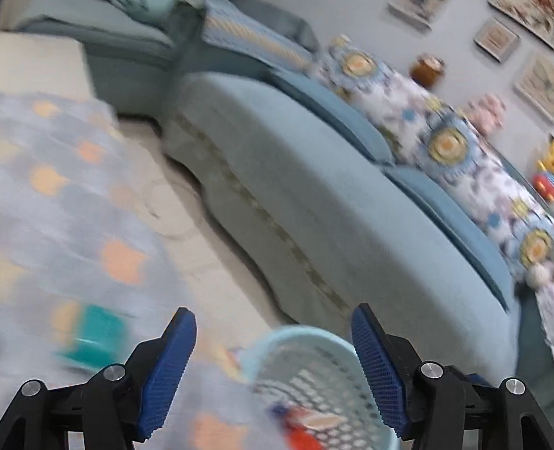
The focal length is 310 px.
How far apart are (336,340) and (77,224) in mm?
405

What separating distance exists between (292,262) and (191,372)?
2.070 feet

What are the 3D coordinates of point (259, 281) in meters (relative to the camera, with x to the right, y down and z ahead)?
(-0.055, 0.180, 0.963)

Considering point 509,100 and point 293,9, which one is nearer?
point 509,100

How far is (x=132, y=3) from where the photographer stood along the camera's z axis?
3.424 ft

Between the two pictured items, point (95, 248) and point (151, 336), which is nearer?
point (151, 336)

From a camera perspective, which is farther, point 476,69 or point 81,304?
point 476,69

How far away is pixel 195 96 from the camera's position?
3.437 feet

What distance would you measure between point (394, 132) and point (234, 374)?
3.918ft

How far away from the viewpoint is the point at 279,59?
49.21 inches

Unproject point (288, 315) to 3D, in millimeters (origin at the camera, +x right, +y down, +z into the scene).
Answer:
(35, 262, 859)

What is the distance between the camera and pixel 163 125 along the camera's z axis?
1214 millimetres

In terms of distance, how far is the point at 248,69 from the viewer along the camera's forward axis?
1.171m

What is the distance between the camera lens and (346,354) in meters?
0.459

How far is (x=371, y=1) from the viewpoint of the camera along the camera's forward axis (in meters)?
1.428

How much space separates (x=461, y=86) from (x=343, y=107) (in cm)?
70.5

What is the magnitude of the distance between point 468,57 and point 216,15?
1243 mm

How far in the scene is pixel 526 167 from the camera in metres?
1.081

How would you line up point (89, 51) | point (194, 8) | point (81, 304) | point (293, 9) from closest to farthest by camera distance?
point (81, 304) < point (89, 51) < point (194, 8) < point (293, 9)

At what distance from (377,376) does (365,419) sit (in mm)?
446

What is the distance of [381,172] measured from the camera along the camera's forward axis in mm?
1018

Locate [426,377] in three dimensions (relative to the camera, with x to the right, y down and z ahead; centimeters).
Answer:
(4.1, 4.1, 6.9)

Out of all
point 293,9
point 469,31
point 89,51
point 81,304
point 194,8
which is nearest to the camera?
point 81,304
